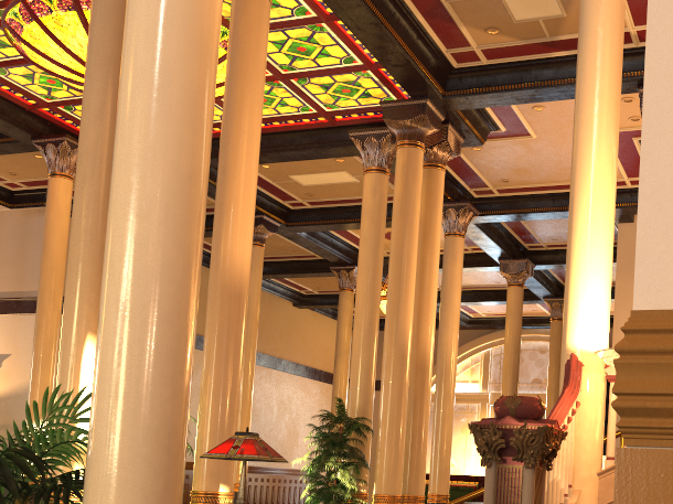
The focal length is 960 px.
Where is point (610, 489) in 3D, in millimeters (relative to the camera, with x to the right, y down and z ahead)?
(2026, 1715, 6725)

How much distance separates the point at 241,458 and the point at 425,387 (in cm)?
829

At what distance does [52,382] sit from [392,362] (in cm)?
547

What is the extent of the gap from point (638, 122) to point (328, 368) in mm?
17204

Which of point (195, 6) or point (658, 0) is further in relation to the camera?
point (195, 6)

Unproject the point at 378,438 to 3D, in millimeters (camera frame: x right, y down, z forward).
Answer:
(547, 2304, 11756)

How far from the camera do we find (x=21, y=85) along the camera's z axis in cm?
1398

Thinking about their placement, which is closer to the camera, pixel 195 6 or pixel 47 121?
pixel 195 6

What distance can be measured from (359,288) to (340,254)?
783 cm

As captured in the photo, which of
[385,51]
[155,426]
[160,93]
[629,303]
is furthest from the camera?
[629,303]

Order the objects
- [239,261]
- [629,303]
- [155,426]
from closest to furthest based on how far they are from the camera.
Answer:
[155,426] → [239,261] → [629,303]

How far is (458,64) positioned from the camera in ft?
39.9

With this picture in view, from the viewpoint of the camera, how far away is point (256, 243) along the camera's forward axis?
721 inches

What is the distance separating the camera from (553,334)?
2364 cm

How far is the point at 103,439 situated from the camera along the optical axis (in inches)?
134

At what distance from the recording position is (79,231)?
8.20 meters

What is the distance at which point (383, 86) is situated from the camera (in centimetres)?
1297

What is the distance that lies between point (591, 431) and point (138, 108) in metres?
4.46

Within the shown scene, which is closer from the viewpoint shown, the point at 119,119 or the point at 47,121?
the point at 119,119

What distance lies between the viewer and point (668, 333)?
1.35 metres

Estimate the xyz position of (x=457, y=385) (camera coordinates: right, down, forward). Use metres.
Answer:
(3.77, 4.09, 29.27)

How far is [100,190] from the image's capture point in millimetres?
8281

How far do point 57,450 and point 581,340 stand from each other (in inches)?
168
